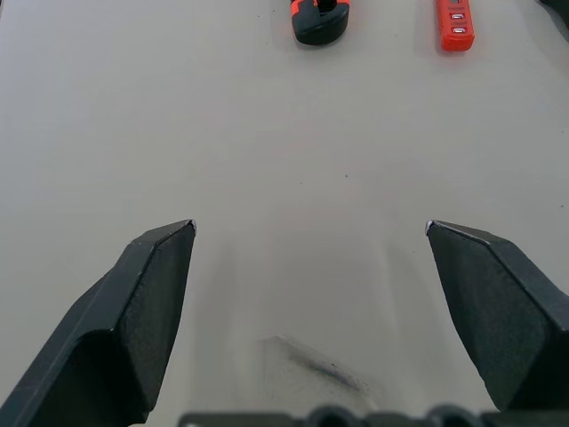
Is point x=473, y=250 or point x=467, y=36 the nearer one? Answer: Point x=473, y=250
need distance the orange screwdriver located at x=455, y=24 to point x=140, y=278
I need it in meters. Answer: Roughly 0.228 metres
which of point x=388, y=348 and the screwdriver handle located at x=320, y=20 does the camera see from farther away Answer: The screwdriver handle located at x=320, y=20
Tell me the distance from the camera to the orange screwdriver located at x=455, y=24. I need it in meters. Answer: Roughly 0.207 metres
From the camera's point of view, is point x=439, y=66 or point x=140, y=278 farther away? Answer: Point x=439, y=66
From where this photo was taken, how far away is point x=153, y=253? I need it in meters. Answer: Roughly 0.072 metres
